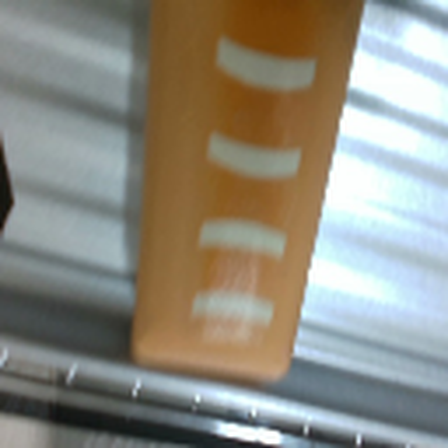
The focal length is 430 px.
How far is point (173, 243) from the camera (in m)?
0.106
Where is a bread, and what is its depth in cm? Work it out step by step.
Pixel: (243, 183)
Edges: (145, 181), (323, 191)
Size in pixels = √((323 - 145)² + (191 - 181)²) = 178 px
Physical size ≈ 4.3 cm
Depth = focal length · physical size / size in pixels = 430 · 4.3 / 178 = 10.4 cm
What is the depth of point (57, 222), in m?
0.125
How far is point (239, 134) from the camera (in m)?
0.094
